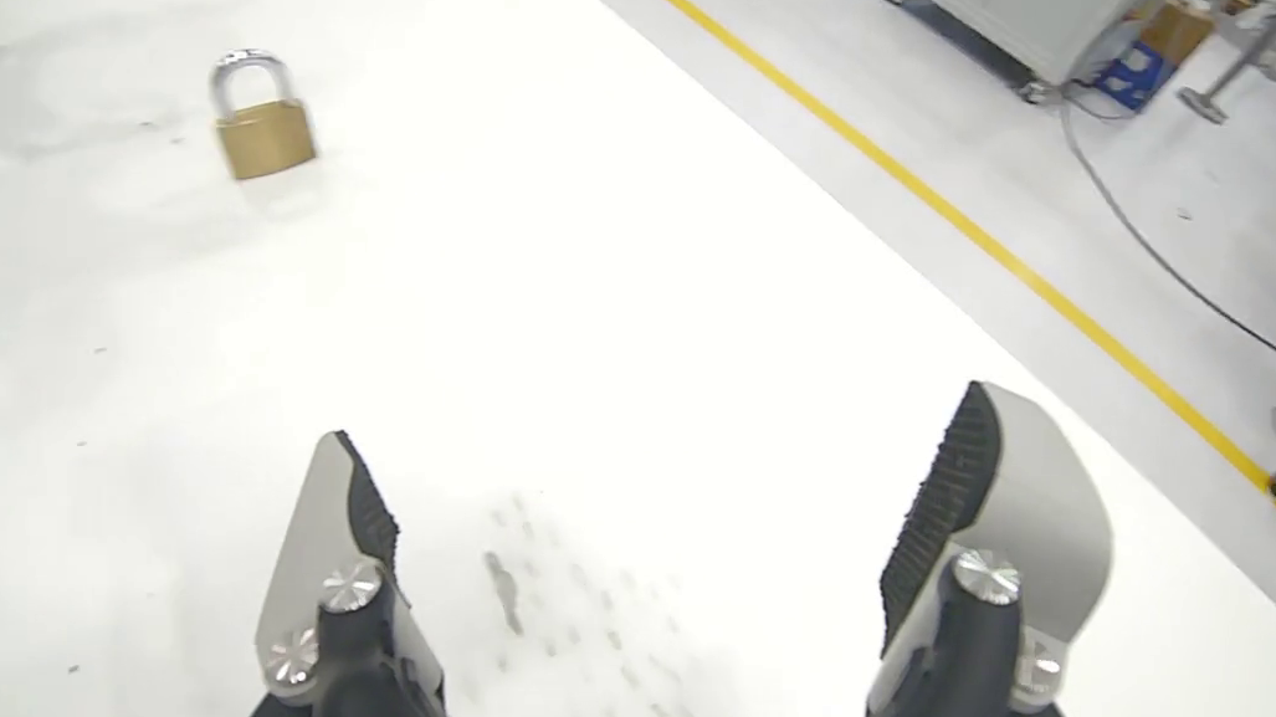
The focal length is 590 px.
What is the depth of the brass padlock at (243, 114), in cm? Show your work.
True span ≈ 4.3 cm
Edges: (216, 124), (295, 98)
Span in the image = √((295 - 216)² + (124 - 98)²) = 83 px
Distance = focal length · true span / span in the image = 590 · 4.3 / 83 = 30.6 cm
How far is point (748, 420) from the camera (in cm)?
29.6
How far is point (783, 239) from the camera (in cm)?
38.7
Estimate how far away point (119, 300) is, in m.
0.26
